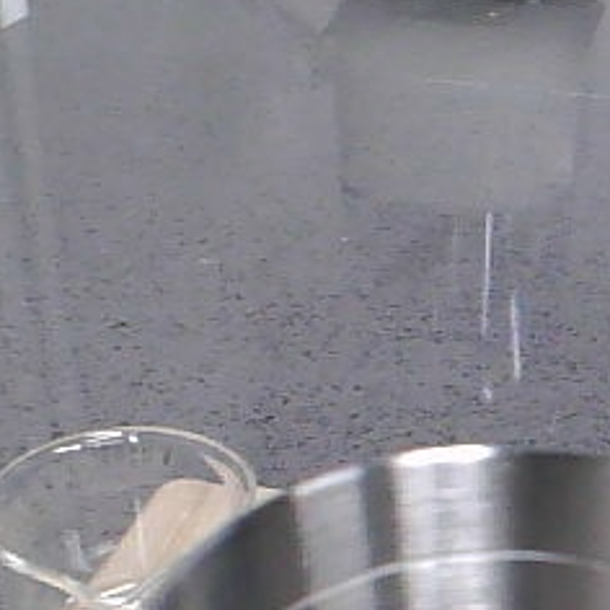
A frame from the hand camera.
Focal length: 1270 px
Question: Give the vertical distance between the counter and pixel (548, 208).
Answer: Relative to the counter, the height of pixel (548, 208) is 0.0 inches.

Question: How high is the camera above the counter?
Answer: The camera is 8.6 inches above the counter.

